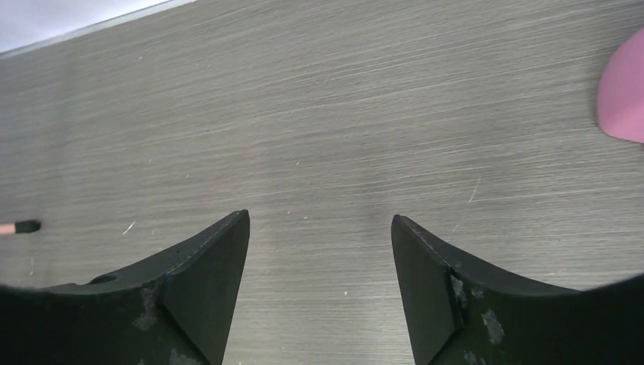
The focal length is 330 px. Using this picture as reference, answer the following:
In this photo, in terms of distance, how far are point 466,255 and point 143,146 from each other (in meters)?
0.477

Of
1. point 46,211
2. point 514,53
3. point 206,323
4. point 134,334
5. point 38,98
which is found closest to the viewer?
point 134,334

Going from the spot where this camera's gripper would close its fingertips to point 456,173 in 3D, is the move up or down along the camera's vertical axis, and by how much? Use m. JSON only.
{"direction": "up", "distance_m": 0.027}

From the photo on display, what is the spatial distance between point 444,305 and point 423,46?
34.2cm

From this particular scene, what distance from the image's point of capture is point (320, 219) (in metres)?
0.364

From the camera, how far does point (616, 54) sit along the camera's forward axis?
0.292m

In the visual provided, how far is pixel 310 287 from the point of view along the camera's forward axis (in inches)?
13.93

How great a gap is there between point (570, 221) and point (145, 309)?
1.129 ft

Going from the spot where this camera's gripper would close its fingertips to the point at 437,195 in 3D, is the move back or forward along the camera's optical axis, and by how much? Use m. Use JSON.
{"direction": "forward", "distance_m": 0.182}

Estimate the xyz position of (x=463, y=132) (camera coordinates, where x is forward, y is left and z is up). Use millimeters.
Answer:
(334, -143, 52)

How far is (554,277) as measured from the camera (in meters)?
0.289

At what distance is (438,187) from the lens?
0.333 meters

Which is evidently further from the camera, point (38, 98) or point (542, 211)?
point (38, 98)

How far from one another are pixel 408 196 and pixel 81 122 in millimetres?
508

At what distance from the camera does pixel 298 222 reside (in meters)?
0.371

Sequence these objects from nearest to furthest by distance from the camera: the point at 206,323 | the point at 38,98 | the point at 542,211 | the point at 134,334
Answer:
1. the point at 134,334
2. the point at 206,323
3. the point at 542,211
4. the point at 38,98

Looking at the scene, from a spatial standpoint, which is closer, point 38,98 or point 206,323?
point 206,323

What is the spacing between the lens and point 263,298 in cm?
36.8

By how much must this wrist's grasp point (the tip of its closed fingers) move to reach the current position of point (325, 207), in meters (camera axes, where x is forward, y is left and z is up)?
(0.215, -0.005, -0.010)

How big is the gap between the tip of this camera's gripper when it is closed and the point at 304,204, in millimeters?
224

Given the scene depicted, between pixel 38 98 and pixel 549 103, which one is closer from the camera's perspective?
pixel 549 103

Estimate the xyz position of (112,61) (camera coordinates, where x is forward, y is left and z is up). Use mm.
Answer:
(512, 333, 193)

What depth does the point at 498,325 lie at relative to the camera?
0.060 meters

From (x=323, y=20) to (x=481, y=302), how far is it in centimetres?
41.1

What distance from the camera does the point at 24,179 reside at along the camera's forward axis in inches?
20.66

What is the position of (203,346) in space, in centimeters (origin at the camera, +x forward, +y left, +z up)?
(9.9, 3.7, -4.9)
